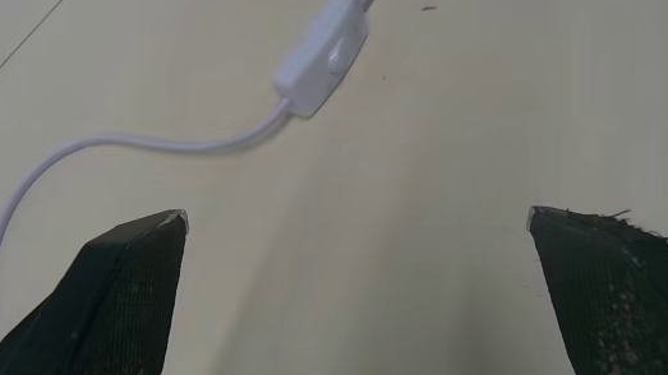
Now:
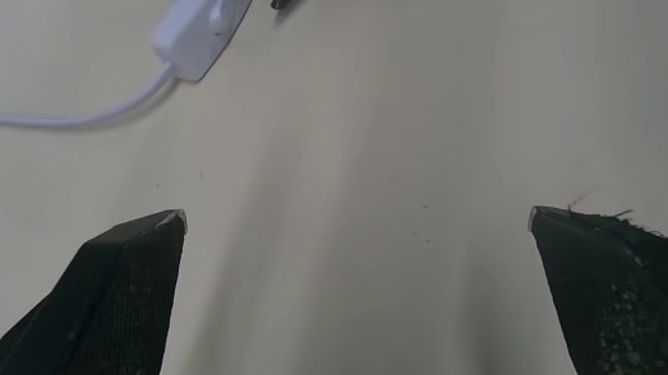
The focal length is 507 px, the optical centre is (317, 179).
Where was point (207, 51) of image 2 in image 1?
[322, 89]
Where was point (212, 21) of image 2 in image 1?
[330, 60]
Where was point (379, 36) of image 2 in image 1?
[493, 85]
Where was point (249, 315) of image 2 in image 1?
[355, 350]
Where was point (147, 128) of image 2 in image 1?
[260, 158]
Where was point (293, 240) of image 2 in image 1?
[401, 280]
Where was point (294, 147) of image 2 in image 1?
[404, 188]
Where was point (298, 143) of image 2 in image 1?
[408, 185]
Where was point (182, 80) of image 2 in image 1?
[294, 116]
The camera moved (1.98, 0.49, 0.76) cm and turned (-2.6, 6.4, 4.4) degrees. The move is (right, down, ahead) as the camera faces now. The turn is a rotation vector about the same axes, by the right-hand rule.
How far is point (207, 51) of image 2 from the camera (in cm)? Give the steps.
Match in image 1: (322, 89)
Lens distortion: small
Corrected for the turn = (322, 89) rotated by (2.6, -6.4, -4.4) degrees = (257, 67)
Shift in x = 257 - 207 = 50 px
Pixels from centre = 257 - 317 = -60 px
Depth = (focal length * move right - pixels from centre * move ahead) / shift = (507 * 1.98 - (-60) * 0.76) / 50 = (1003.86 - (-45.6)) / 50 = 1049.46 / 50 = 21.0 cm
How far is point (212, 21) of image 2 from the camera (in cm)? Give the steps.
Match in image 1: (330, 60)
Lens distortion: small
Corrected for the turn = (330, 60) rotated by (2.6, -6.4, -4.4) degrees = (263, 36)
Shift in x = 263 - 212 = 51 px
Pixels from centre = 263 - 317 = -54 px
Depth = (focal length * move right - pixels from centre * move ahead) / shift = (507 * 1.98 - (-54) * 0.76) / 51 = (1003.86 - (-41.04)) / 51 = 1044.9 / 51 = 20.5 cm
